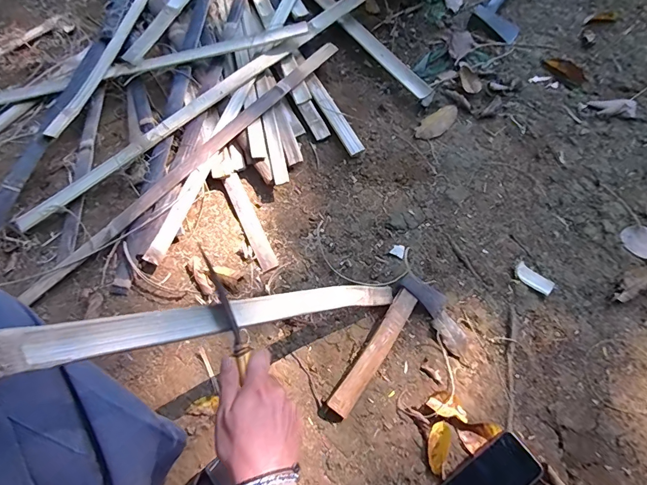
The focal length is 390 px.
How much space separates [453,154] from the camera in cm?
85.0

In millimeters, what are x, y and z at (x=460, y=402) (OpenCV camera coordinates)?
(221, 259, 648)

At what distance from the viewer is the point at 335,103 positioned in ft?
2.869

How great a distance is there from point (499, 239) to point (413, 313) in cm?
23.5

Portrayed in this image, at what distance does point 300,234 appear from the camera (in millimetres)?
765

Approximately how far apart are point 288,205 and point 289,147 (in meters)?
0.124

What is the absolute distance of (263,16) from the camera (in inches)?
37.82

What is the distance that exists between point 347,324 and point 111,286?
430 millimetres

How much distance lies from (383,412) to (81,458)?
1.393 ft

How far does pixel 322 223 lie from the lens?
779 millimetres

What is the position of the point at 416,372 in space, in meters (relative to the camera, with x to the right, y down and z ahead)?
(0.155, 0.218, 0.668)

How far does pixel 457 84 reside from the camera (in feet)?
3.011

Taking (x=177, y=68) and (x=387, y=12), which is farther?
(x=387, y=12)

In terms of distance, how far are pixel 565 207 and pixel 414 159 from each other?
315 mm

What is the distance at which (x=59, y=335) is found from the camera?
30.4cm

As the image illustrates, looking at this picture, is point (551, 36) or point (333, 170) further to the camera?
point (551, 36)

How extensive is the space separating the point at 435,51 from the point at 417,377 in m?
0.761

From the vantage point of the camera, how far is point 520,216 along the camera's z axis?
80.3 cm

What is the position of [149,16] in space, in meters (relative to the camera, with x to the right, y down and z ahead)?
(-0.428, -0.555, 0.945)

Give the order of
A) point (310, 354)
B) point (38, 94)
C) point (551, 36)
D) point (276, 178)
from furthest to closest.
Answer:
point (551, 36) > point (38, 94) > point (276, 178) > point (310, 354)

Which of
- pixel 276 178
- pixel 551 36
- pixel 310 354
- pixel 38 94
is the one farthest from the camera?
pixel 551 36

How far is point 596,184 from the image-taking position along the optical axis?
0.846m

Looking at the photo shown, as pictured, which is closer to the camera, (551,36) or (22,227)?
(22,227)
